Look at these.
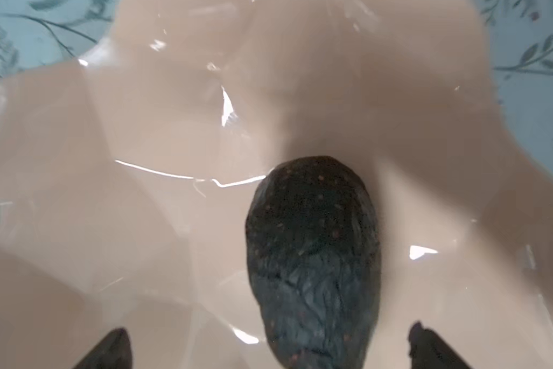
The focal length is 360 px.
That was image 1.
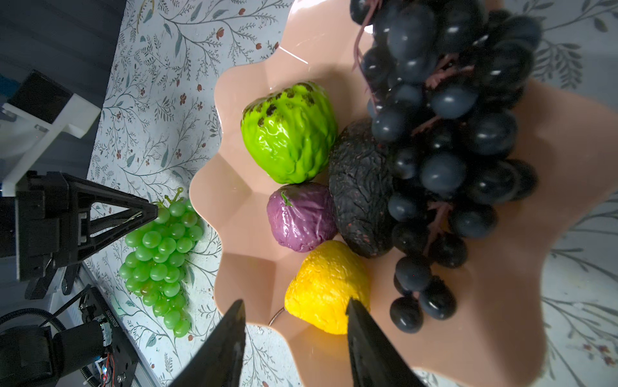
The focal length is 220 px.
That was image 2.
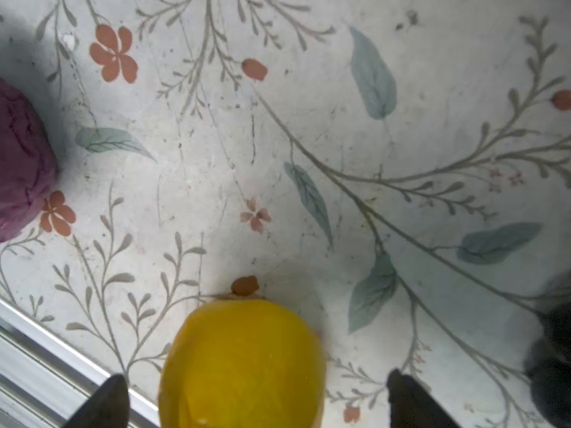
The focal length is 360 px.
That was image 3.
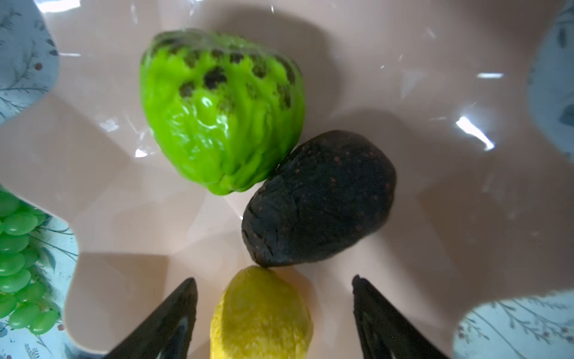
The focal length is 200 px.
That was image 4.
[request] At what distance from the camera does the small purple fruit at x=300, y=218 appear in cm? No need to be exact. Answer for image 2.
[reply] 16
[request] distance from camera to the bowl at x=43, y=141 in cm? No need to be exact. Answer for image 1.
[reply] 15
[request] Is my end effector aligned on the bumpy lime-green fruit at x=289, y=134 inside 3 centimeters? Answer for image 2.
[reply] No
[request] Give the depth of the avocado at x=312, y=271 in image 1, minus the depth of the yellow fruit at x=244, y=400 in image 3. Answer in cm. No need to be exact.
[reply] 4
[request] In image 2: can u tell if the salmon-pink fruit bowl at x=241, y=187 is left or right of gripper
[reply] left
